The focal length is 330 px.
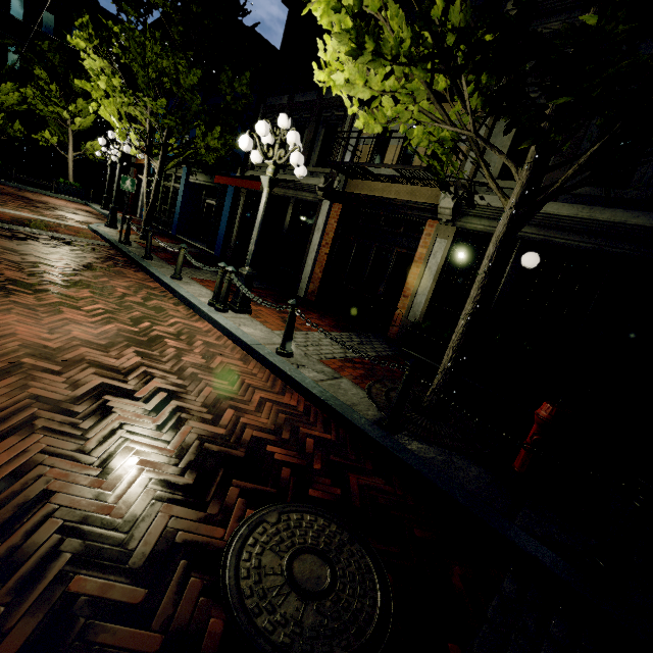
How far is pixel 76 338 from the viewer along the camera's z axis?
3893 millimetres

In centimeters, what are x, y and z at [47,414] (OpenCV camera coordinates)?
(-220, 70, 258)

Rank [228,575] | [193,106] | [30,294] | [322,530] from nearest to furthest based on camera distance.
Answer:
[228,575] → [322,530] → [30,294] → [193,106]

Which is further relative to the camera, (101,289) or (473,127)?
(101,289)

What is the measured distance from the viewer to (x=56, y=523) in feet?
5.95

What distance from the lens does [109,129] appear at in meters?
27.4

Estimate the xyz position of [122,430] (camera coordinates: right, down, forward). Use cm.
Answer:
(-166, 84, 266)

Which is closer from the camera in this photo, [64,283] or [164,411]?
[164,411]

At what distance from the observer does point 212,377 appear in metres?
3.97

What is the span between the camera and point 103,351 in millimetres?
3783

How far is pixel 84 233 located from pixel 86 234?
148mm

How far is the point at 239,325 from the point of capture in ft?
18.7

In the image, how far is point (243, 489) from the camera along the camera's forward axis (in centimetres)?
244

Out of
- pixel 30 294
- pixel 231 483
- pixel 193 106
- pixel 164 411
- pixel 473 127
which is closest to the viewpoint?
pixel 231 483

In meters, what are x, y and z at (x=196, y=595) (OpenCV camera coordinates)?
(-0.67, 1.38, 1.68)

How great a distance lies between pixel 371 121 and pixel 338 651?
17.7 ft

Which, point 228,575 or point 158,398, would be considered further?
point 158,398

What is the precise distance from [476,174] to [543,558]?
735 cm

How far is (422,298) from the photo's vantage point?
802 centimetres

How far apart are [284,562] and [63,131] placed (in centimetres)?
2790

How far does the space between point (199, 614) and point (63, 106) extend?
84.5 feet

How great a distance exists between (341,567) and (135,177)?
28315 mm

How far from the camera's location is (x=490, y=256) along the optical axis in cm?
397
